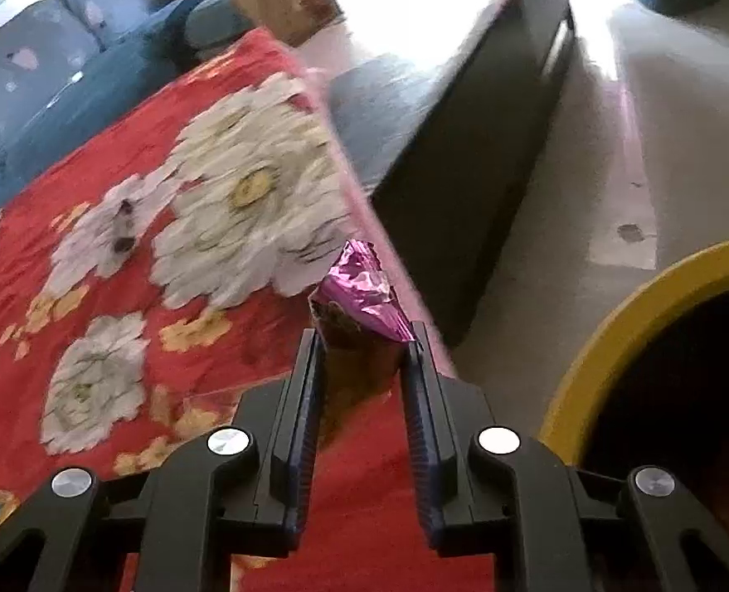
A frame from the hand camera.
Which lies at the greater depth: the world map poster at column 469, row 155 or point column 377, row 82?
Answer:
I can't tell, because I don't see any world map poster.
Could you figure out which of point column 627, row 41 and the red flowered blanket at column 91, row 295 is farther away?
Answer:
point column 627, row 41
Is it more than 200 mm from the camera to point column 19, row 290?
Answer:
yes
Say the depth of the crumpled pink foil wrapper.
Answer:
112 mm
